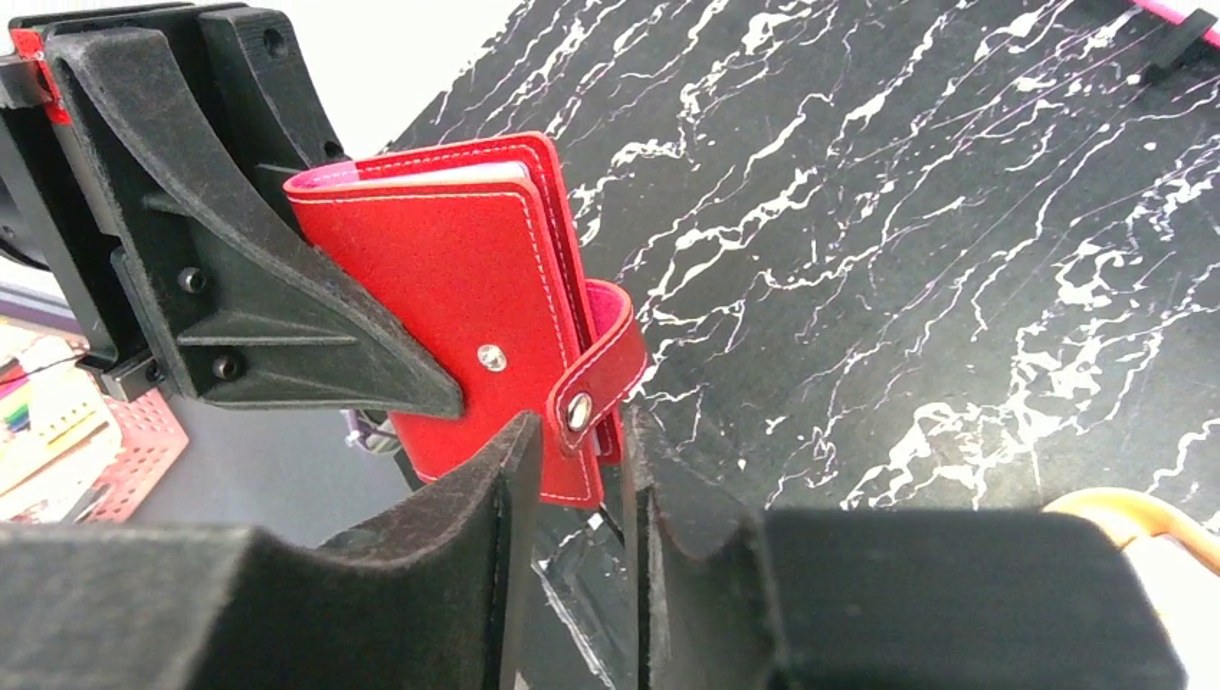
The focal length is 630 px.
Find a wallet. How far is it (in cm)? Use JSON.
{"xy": [438, 222], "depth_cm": 15.0}
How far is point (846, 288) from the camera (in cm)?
42.8
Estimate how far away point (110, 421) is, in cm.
62.7
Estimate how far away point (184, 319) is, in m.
0.17
